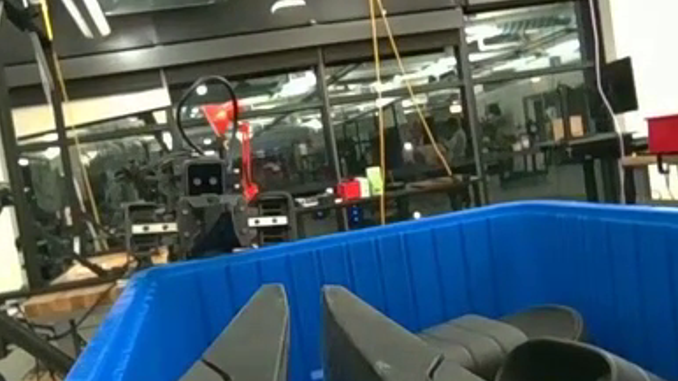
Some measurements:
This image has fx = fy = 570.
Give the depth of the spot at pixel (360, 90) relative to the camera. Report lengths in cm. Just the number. 550.7
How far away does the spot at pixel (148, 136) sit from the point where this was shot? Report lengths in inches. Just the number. 206.3
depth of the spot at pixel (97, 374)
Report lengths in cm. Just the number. 26.0
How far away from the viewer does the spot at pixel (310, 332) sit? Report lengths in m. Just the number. 0.613
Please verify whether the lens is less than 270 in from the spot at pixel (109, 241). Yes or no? yes
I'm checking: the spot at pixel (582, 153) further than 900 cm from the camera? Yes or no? no
